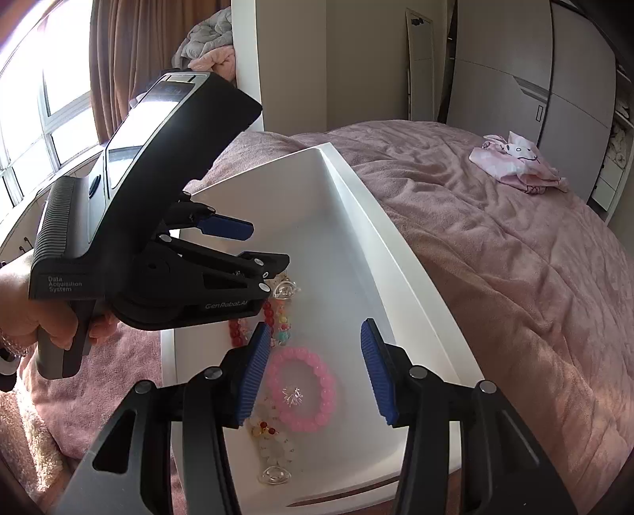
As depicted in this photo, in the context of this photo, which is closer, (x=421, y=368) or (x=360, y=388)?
(x=421, y=368)

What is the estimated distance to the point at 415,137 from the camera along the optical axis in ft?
2.212

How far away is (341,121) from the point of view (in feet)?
4.479

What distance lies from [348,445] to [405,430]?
51mm

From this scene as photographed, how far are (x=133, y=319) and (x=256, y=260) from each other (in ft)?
0.295

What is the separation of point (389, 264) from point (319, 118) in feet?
4.286

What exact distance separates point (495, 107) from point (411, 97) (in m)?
0.770

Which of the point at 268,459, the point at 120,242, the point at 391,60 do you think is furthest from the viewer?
the point at 391,60

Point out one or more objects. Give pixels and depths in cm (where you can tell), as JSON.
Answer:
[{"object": "pink bracelet", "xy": [301, 390]}, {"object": "tray", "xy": [357, 190], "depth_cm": 18.5}]

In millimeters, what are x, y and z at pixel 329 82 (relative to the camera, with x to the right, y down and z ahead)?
(74, -1067, 1144)

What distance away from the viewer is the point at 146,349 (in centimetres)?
21.5

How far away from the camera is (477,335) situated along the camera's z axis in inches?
7.40

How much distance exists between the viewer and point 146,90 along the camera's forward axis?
891 mm

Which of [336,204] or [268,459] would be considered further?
[336,204]

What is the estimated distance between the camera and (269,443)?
0.549 feet

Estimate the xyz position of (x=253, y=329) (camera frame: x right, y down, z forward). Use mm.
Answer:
(-65, 68, 238)

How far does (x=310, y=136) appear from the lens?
645 millimetres

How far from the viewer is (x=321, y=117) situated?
1185mm
